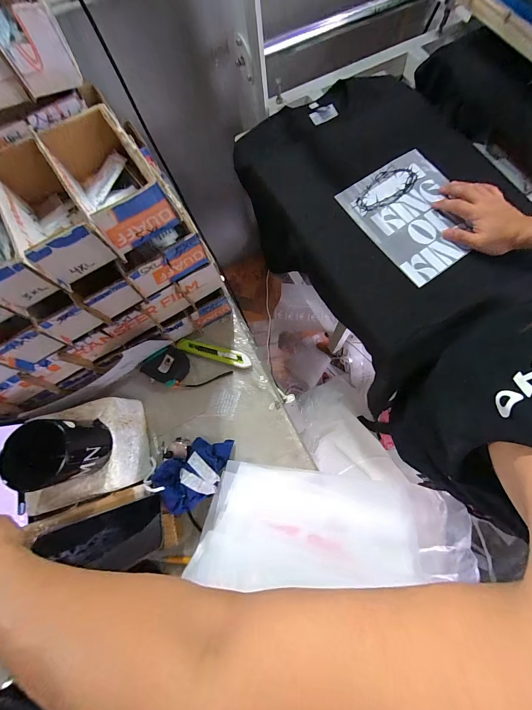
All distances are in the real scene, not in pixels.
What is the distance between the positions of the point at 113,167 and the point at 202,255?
0.549 ft

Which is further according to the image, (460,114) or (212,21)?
(212,21)

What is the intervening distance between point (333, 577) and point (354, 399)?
411 mm

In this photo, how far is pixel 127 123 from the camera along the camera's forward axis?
68.0cm

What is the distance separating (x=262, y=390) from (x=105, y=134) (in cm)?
47.4

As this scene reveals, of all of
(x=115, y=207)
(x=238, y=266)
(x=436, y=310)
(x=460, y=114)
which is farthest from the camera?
(x=238, y=266)

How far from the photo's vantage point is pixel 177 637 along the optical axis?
20.5 centimetres

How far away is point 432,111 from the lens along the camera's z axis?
0.613 metres

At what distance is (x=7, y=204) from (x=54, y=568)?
39.0 cm

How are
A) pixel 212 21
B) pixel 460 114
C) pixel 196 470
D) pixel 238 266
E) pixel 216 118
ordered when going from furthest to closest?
pixel 238 266 → pixel 216 118 → pixel 212 21 → pixel 460 114 → pixel 196 470

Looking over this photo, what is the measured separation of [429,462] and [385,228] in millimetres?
410

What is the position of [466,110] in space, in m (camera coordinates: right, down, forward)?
(0.473, -0.575, 0.588)

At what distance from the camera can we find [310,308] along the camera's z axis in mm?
1226

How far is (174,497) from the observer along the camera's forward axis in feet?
1.703

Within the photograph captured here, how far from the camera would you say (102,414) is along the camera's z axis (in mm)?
501

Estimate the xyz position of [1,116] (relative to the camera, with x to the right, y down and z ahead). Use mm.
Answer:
(-340, -311, 377)

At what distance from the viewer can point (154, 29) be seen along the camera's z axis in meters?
0.630

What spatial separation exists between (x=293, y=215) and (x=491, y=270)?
0.367 meters

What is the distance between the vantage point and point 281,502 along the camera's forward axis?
1.733ft

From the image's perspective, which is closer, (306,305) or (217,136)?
(217,136)

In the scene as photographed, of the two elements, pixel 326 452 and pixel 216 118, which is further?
pixel 216 118

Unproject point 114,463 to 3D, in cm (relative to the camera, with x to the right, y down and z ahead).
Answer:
(-23.0, 16.3, 48.3)

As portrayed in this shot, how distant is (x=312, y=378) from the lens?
1.378m
